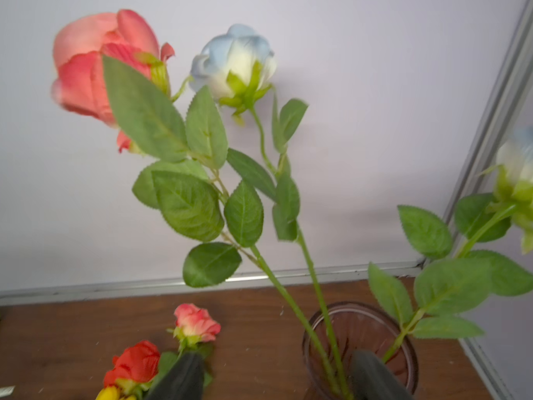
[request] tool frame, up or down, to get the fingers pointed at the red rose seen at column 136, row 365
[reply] To aim directly at the red rose seen at column 136, row 365, the end effector must shift, in its own frame, down.
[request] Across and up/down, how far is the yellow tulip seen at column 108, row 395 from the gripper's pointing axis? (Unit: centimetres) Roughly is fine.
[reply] Move 23 centimetres left and 31 centimetres down.
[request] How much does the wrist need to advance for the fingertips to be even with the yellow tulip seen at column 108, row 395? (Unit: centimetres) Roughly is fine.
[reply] I'd say 17 centimetres.
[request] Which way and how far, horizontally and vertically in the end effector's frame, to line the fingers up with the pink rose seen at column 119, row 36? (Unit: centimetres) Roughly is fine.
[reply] Move the gripper 9 centimetres left and 11 centimetres up.
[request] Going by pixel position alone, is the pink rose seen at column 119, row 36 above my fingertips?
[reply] Yes.
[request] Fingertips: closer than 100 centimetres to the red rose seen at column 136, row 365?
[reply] yes
